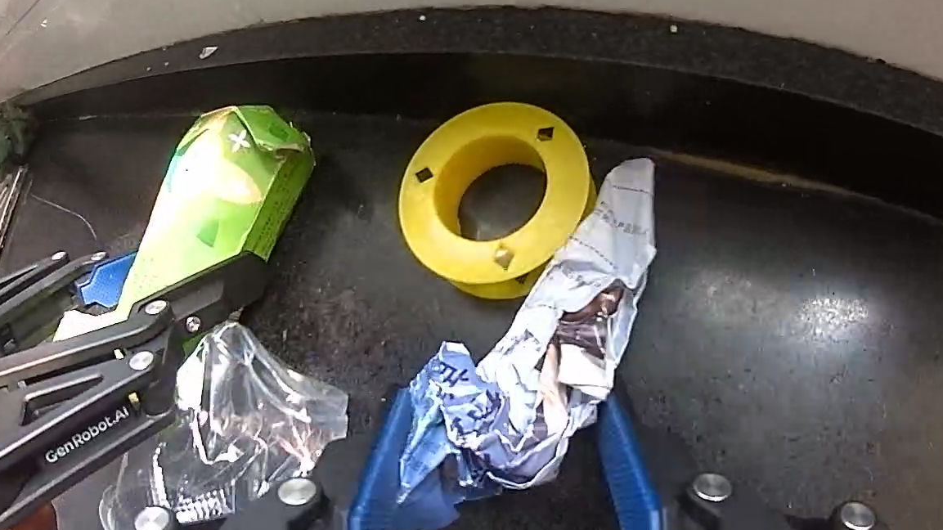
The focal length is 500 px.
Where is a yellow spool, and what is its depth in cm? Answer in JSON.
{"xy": [482, 140], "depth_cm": 14.8}
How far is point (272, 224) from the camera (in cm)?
16.6
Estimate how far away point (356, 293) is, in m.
0.167
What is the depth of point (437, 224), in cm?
14.3
